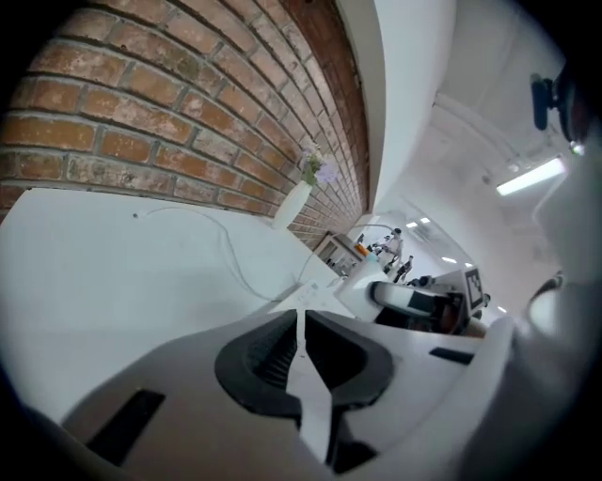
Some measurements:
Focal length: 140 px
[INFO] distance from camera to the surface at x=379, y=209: 287.6 cm.
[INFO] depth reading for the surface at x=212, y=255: 25.0 cm.
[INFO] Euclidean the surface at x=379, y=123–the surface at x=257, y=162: 62.7 cm.
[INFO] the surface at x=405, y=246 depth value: 491.7 cm.
